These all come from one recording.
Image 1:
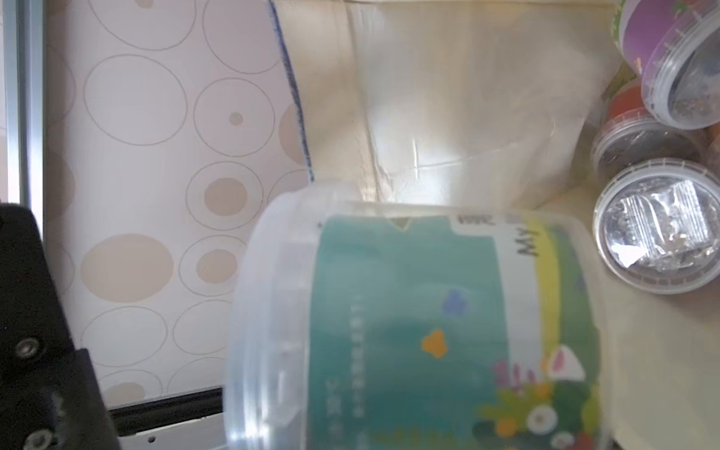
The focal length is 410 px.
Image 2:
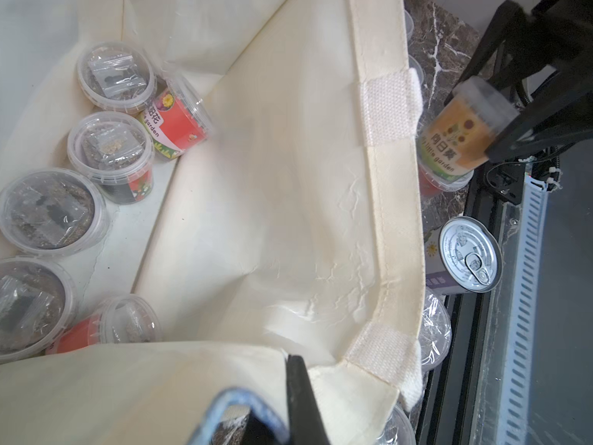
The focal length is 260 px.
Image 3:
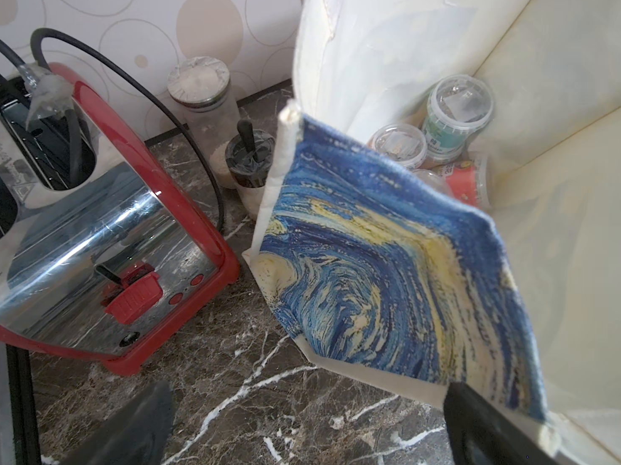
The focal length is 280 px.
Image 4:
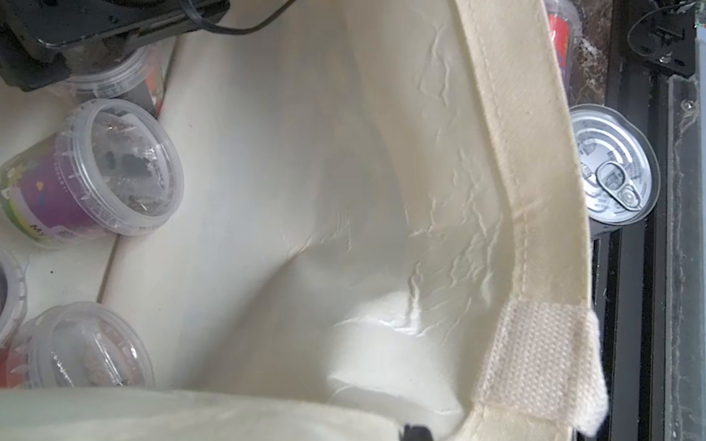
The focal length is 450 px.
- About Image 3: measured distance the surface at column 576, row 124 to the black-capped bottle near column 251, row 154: 0.318 metres.
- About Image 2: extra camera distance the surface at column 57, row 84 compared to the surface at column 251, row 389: 0.145 metres.
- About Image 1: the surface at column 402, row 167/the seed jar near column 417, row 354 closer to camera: The seed jar near column 417, row 354.
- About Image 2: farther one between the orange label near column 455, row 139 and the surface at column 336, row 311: The orange label near column 455, row 139.
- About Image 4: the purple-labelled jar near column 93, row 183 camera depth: 0.224 metres.
